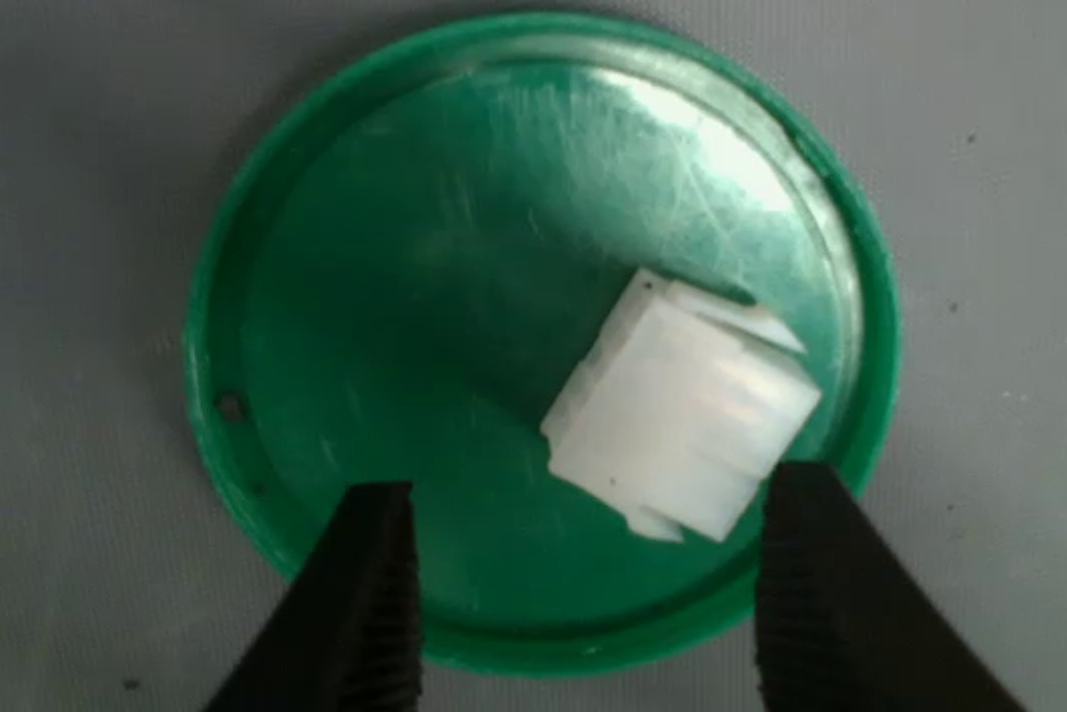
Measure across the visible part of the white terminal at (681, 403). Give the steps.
True size ≈ 3.2 cm
Endpoints: (611, 506), (751, 303)
Size in pixels = √((751 − 611)² + (506 − 303)²) = 247 px
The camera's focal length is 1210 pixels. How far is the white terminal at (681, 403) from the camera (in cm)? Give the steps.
Distance = focal length × true size / size in pixels = 1210 × 3.2 / 247 = 15.7 cm
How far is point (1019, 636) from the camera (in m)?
0.18
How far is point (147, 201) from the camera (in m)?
0.15
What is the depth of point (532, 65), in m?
0.15
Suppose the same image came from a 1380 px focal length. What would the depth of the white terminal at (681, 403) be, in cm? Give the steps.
Distance = focal length × true size / size in pixels = 1380 × 3.2 / 247 = 17.9 cm
